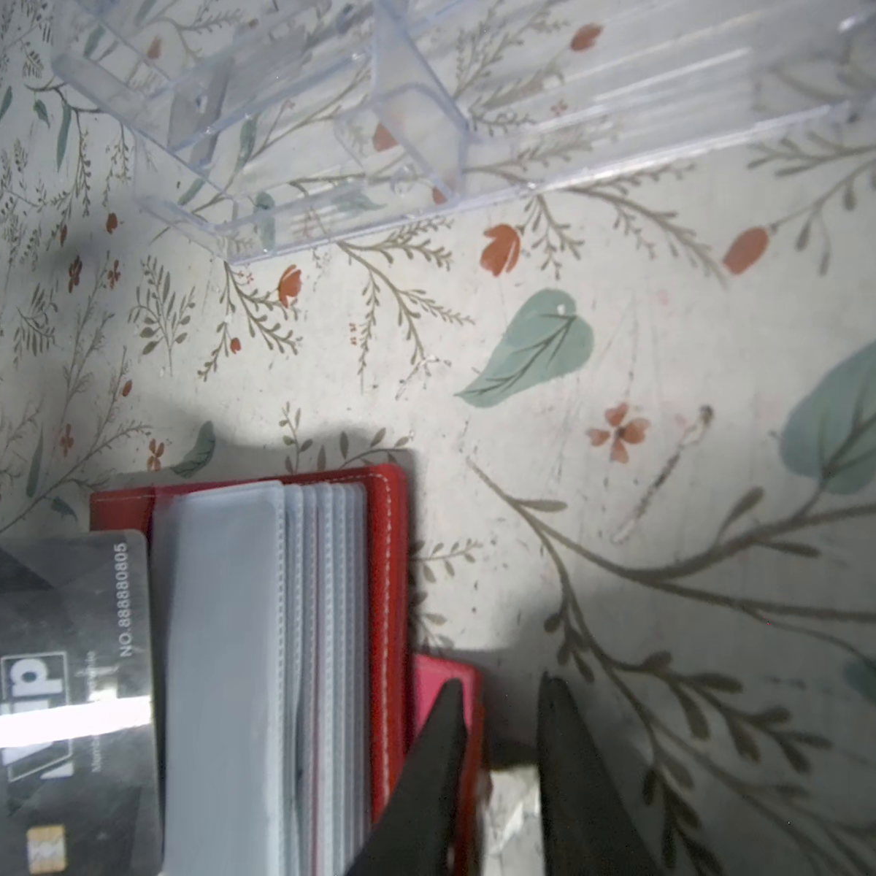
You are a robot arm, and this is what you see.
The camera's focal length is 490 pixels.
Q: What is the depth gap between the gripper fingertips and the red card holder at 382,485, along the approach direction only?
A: Roughly 3.7 cm.
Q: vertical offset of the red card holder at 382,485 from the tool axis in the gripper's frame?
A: 2.5 cm up.
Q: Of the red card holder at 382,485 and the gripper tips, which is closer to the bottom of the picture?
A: The gripper tips.
